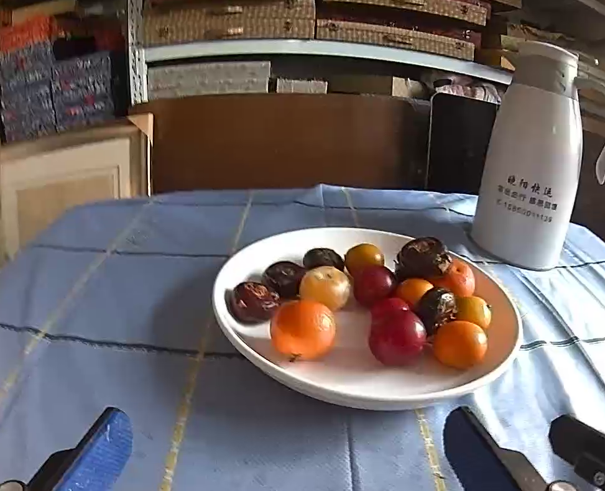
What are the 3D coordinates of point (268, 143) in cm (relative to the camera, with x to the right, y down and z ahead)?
(-10.1, -32.1, 116.4)

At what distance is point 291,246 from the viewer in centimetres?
39.5

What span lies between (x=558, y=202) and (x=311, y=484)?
436 mm

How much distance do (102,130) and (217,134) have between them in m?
0.37

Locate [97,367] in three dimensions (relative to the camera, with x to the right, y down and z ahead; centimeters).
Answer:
(-15.8, 9.0, 25.4)

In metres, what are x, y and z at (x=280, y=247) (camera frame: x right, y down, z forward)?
(-0.023, 0.002, 0.387)

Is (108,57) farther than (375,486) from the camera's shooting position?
Yes

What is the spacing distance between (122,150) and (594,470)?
123.9cm

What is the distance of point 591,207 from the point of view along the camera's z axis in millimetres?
1193

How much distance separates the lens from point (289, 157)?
118.3cm

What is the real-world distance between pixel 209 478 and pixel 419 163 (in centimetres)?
118.6

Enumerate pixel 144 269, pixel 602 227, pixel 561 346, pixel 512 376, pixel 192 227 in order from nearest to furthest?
pixel 512 376, pixel 561 346, pixel 144 269, pixel 192 227, pixel 602 227

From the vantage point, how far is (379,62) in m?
1.19

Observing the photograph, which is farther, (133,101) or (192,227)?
(133,101)

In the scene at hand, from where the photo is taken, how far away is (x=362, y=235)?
16.59 inches

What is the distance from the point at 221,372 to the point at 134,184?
993mm

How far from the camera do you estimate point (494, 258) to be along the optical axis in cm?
46.5

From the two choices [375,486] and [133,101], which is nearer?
[375,486]

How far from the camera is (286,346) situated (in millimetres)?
245

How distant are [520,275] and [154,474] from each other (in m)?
0.45

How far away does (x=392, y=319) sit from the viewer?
25.4 cm

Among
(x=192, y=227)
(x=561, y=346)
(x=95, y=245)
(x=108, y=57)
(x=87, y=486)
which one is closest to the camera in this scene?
(x=87, y=486)

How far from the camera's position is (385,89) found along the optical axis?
1182 mm
